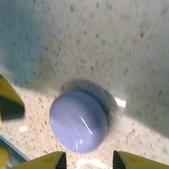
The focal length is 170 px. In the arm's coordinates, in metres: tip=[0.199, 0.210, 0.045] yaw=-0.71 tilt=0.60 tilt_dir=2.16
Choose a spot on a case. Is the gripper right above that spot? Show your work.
Case: pixel (78, 121)
Where the gripper would land: (118, 130)
Gap right in the picture ≈ -0.021 m
Gap up in the picture ≈ 0.009 m
Picture right, in the arm's axes = (cos(yaw), sin(yaw)) = (cos(-0.71), sin(-0.71)) = (0.758, -0.652)
Picture up, in the arm's axes = (-sin(yaw), cos(yaw)) = (0.652, 0.758)
Move = gap right · picture right + gap up · picture up = -0.021 · (0.758, -0.652) + 0.009 · (0.652, 0.758) = (-0.010, 0.021) m
New position = tip + move = (0.199, 0.210) + (-0.010, 0.021) = (0.189, 0.231) m
Length of the move = √((-0.010)² + 0.021²) = 0.023 m
Lined up (within 0.02 m)? 0.023 ≥ 0.02, so no
